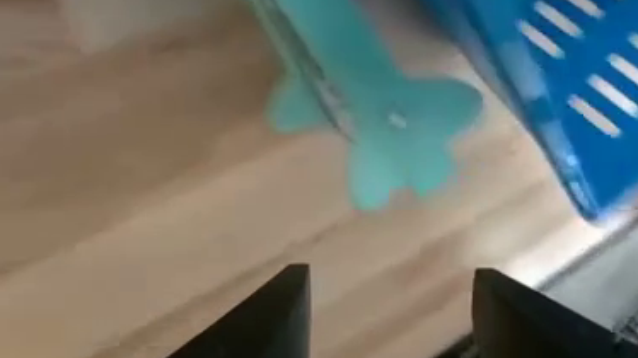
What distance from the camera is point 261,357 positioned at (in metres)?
0.068

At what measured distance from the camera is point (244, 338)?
7.3 centimetres

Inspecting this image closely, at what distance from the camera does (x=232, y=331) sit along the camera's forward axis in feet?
0.248

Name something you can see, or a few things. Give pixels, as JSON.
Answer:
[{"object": "teal staple remover", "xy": [364, 113]}]

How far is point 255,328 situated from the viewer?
0.252ft

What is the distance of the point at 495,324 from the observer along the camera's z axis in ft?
0.292
